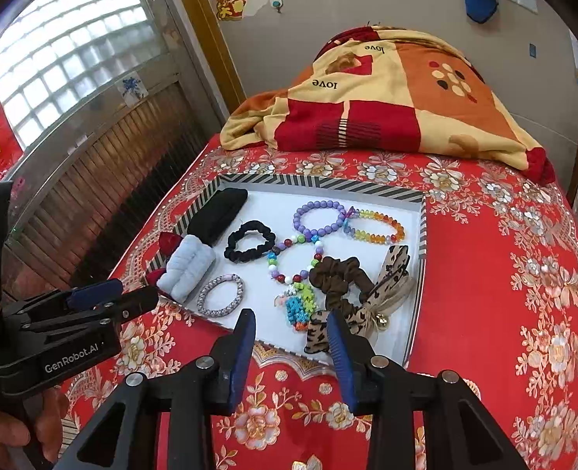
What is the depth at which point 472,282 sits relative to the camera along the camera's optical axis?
0.213 meters

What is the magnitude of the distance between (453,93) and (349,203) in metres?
0.379

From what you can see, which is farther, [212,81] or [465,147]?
[212,81]

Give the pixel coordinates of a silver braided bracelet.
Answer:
(221, 295)

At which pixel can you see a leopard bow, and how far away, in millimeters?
(382,291), 213 millimeters

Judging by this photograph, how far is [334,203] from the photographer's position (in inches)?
12.87

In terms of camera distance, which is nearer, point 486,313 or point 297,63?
point 486,313

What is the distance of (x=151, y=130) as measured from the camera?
0.521 metres

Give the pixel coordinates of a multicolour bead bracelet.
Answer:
(293, 261)

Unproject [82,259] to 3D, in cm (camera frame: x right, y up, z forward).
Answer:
(-45.4, -4.3, 38.0)

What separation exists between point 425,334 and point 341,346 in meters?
0.161

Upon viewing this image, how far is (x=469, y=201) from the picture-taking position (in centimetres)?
28.7

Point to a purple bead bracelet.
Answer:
(318, 217)

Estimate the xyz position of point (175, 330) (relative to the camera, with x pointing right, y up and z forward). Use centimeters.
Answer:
(-14.4, -11.8, 26.2)

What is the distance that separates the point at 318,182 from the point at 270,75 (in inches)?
24.74

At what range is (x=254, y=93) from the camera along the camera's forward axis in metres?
0.784

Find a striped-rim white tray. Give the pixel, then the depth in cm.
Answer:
(316, 182), 33.4 cm

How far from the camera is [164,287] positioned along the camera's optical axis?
0.852 feet

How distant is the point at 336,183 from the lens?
0.321m

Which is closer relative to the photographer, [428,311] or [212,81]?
[428,311]

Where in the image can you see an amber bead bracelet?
(377, 228)

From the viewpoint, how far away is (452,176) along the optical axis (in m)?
0.326

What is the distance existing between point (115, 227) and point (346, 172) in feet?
1.702
